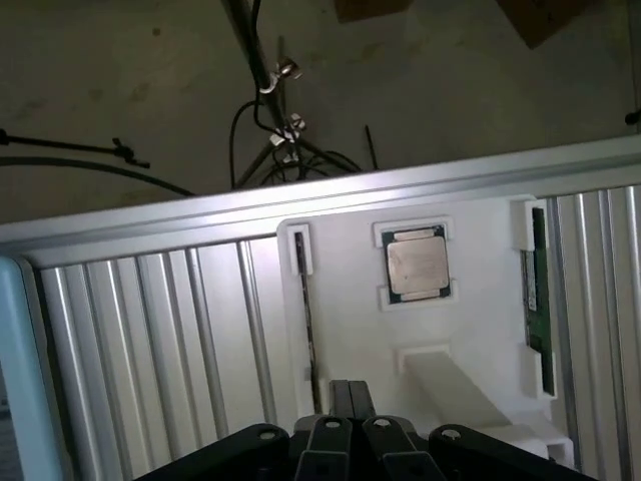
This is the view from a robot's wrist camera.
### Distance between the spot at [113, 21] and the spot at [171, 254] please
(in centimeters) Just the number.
114.5

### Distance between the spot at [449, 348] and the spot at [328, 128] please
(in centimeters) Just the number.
92.2

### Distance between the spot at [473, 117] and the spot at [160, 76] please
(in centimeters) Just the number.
90.6

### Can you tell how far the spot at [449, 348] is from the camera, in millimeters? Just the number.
298

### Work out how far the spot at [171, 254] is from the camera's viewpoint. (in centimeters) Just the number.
29.9

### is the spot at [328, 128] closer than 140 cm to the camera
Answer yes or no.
yes

